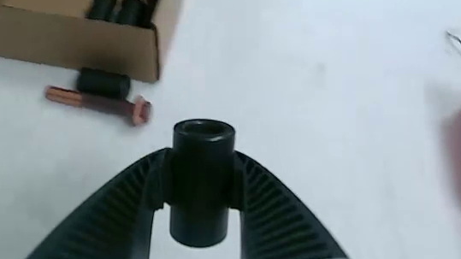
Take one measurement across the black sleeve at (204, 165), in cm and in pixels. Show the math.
Real span ≈ 4.5 cm
Opposite edges: (204, 119), (204, 247)
Span in pixels = 247 - 119 = 128 px
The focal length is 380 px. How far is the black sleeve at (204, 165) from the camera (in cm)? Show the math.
Depth = focal length · real span / span in pixels = 380 · 4.5 / 128 = 13.4 cm
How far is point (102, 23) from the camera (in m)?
0.25
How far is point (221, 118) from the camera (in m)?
0.28
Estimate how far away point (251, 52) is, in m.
0.32
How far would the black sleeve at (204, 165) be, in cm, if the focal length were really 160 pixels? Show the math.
Depth = focal length · real span / span in pixels = 160 · 4.5 / 128 = 5.6 cm
